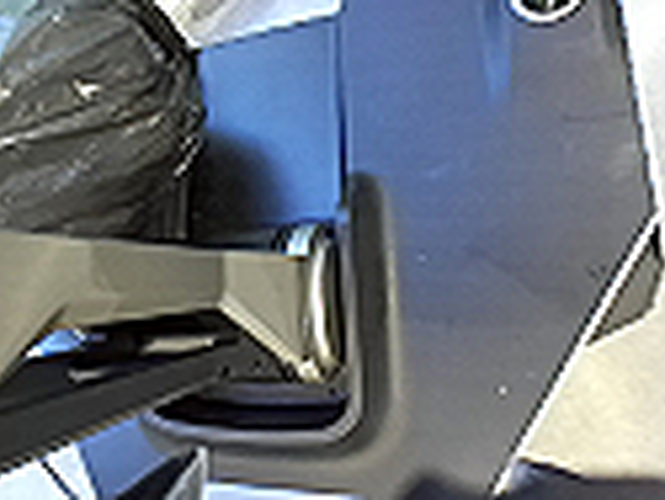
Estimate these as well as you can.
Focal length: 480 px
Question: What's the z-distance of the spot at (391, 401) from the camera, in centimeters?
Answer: 37.8 cm

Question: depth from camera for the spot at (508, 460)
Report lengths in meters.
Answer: 0.347 m

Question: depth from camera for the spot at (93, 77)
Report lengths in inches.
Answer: 12.1 in

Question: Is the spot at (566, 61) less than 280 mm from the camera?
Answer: no

